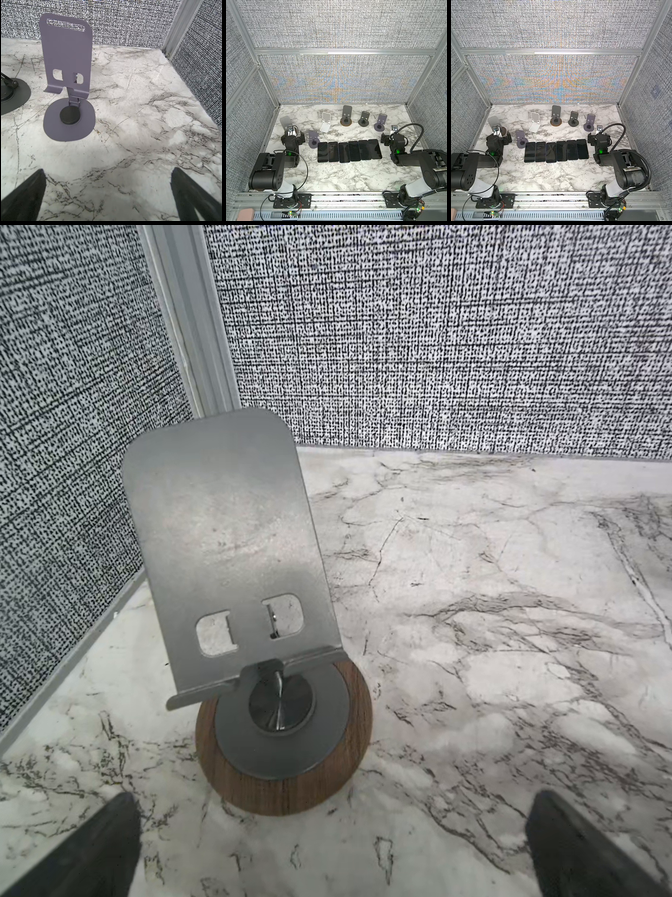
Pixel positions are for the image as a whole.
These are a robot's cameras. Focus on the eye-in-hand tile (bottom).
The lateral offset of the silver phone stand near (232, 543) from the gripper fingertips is 0.04 m to the left.
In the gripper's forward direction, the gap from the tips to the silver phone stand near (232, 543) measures 0.09 m.
